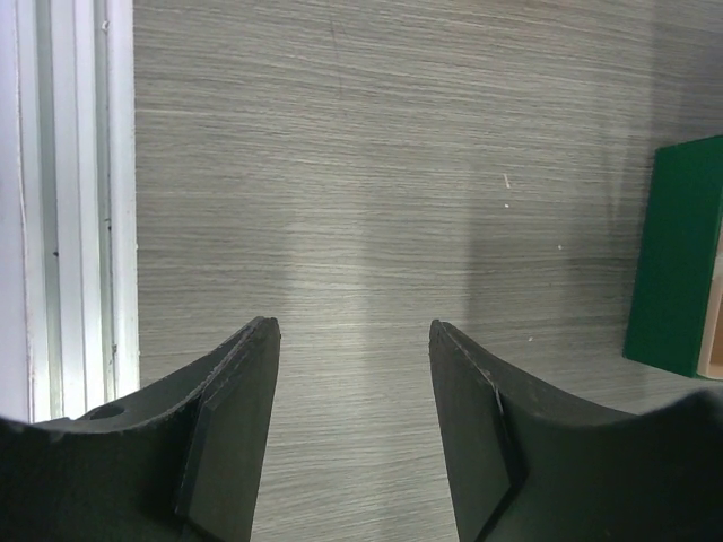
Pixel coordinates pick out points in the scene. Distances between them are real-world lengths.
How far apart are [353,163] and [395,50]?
0.262ft

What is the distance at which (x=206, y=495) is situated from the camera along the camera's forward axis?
8.0 centimetres

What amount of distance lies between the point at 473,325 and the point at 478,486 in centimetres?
23.6

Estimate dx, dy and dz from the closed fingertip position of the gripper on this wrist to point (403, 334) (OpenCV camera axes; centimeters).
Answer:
(3.2, 2.4, 15.5)

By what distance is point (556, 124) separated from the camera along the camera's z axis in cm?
32.5

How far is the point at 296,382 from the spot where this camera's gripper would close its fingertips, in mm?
153

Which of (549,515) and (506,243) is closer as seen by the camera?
(549,515)

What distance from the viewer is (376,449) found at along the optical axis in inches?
12.05

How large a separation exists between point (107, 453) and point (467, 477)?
3.01 inches

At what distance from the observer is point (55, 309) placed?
25.4 centimetres

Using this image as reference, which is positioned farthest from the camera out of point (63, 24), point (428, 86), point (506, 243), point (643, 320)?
point (643, 320)

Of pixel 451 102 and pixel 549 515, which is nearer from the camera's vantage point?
pixel 549 515

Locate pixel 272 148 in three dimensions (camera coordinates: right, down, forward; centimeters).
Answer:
(-5.5, -7.7, 27.2)

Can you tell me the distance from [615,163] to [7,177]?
406mm

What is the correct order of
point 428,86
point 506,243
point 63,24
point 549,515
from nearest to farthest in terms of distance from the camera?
1. point 549,515
2. point 63,24
3. point 428,86
4. point 506,243

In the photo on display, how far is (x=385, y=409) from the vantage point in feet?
1.002

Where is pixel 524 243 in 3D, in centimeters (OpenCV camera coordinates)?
(11.9, -2.2, 32.5)

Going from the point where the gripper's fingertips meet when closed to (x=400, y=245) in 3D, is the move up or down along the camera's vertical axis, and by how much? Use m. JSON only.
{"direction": "up", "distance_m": 0.037}

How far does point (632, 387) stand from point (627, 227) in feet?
0.434

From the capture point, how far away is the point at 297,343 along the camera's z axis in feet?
0.937

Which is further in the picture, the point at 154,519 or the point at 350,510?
the point at 350,510

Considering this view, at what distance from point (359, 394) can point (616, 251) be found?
0.231m

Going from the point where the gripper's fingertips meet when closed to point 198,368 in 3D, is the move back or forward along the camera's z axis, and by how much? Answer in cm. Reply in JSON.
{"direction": "back", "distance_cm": 5.2}

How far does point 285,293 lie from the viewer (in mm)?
281

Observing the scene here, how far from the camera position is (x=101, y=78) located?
246mm

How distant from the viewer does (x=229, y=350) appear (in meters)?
0.110

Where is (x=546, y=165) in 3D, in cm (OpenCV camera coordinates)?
(13.5, -8.0, 32.5)
